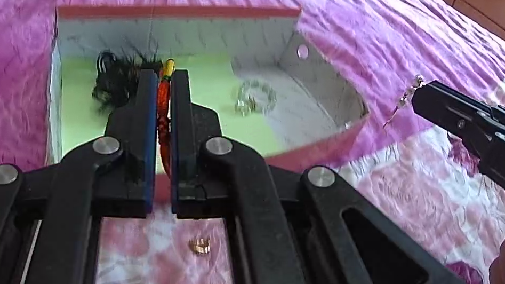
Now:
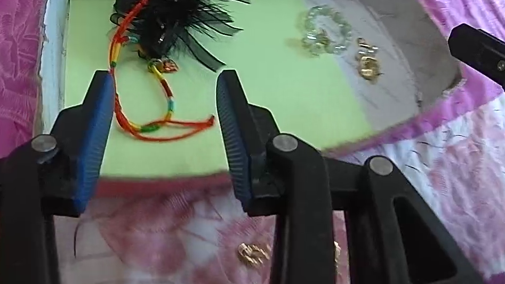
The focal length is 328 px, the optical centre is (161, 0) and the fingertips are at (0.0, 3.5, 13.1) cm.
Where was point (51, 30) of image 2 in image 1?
[52, 103]
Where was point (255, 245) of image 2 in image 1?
[201, 239]
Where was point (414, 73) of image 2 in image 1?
[333, 120]
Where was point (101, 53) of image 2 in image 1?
[86, 120]
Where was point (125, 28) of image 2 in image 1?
[103, 103]
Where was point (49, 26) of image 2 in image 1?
[51, 101]
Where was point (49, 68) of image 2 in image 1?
[51, 128]
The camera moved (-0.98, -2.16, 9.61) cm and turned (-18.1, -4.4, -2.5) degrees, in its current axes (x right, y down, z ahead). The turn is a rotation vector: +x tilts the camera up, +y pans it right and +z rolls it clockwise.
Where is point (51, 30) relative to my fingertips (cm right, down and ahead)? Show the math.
Match in image 1: (52, 103)
Lens distortion: too large to triangulate
Depth by eye: about 17.0 cm
Right of the camera: about -5.9 cm
Down from the camera: about 1.6 cm
From the fingertips = (right, down, depth) - fingertips = (-5.9, 1.6, 17.0) - (0.0, 3.5, 13.1) = (-5.9, -1.9, 3.9) cm
Is that point where the fingertips would close? no
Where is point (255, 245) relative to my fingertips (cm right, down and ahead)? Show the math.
Match in image 1: (201, 239)
Lens distortion: large, but it has little effect on this depth
Without the rotation = (201, 239) rotated by (18.1, 4.4, 2.5) degrees = (212, 110)
Shift in y = 110 - 245 = -135 px
Pixels from centre = 110 - 0 = 110 px
Depth = (focal length * move down - pixels from centre * move ahead) / shift = (328 * (-2.16) - 110 * 9.61) / (-135) = (-708.48 - 1057.1) / (-135) = -1765.58 / (-135) = 13.1 cm
Right of the camera: about 4.9 cm
Down from the camera: about 12.8 cm
From the fingertips = (right, down, depth) - fingertips = (4.9, 12.8, 13.1) - (0.0, 3.5, 13.1) = (4.9, 9.3, 0.0) cm
Is that point where the fingertips would close? no
